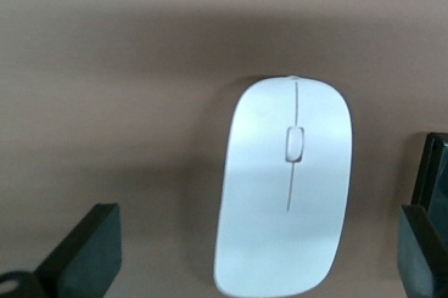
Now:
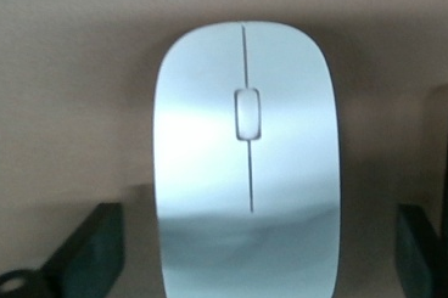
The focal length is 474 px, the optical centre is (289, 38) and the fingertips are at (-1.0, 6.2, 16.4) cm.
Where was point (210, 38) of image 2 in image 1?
[274, 88]
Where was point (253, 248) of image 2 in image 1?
[285, 237]
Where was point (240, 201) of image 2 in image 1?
[281, 203]
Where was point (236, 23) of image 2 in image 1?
[292, 79]
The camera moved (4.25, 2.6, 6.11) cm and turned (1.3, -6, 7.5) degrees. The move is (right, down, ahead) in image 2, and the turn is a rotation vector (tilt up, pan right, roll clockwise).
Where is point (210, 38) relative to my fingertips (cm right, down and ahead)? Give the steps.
Match in image 1: (274, 88)
Lens distortion: small
With the camera's turn undone = (274, 88) rotated by (-1.3, 6, -7.5) degrees = (331, 97)
Disparity in x = 331 - 210 = 121 px
Pixels from centre = 331 - 289 = 42 px
Depth = (focal length * move right - pixels from centre * move ahead) / disparity = (474 * 4.25 - 42 * 6.11) / 121 = (2014.5 - 256.62) / 121 = 1757.88 / 121 = 14.5 cm
Right of the camera = (x - centre x) * depth / focal length = (210 - 289) * 14.5 / 474 = -2.4 cm
Down from the camera = (y - centre y) * depth / focal length = (38 - 38) * 14.5 / 474 = 0.0 cm
From the fingertips = (right, down, depth) - fingertips = (-2.4, 0.0, 14.5) - (-1.0, 6.2, 16.4) = (-1.4, -6.2, -1.9) cm
Between the fingers? no
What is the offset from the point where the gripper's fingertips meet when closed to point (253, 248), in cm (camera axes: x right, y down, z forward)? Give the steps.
Match in image 1: (285, 237)
Lens distortion: small
With the camera's turn undone = (285, 237) rotated by (-1.3, 6, -7.5) degrees = (362, 247)
Disparity in x = 362 - 253 = 109 px
Pixels from centre = 362 - 289 = 73 px
Depth = (focal length * move right - pixels from centre * move ahead) / disparity = (474 * 4.25 - 73 * 6.11) / 109 = (2014.5 - 446.03) / 109 = 1568.47 / 109 = 14.4 cm
Right of the camera = (x - centre x) * depth / focal length = (253 - 289) * 14.4 / 474 = -1.1 cm
Down from the camera = (y - centre y) * depth / focal length = (248 - 38) * 14.4 / 474 = 6.4 cm
From the fingertips = (right, down, depth) - fingertips = (-1.1, 6.4, 14.4) - (-1.0, 6.2, 16.4) = (-0.1, 0.2, -2.0) cm
Between the fingers? yes
